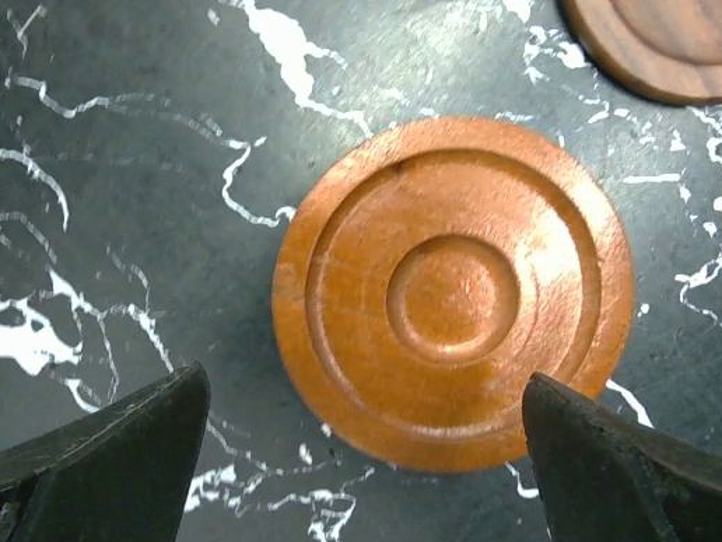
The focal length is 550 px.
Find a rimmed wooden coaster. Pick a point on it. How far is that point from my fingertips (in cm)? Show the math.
Where the fingertips would meet: pixel (362, 387), depth: about 14.9 cm
Rimmed wooden coaster: pixel (455, 261), depth: about 16.9 cm
Forward = object depth - fingertip depth = 16.9 - 14.9 = 2.0 cm
Right of the fingertips: about 2.8 cm
Down from the fingertips: about -3.6 cm
Distance = sqrt(forward^2 + right^2 + down^2) = sqrt(2.0^2 + 2.8^2 + (-3.6)^2) = 5.0 cm
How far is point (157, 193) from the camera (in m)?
0.167
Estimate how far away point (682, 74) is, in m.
0.156
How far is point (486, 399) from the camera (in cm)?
17.4
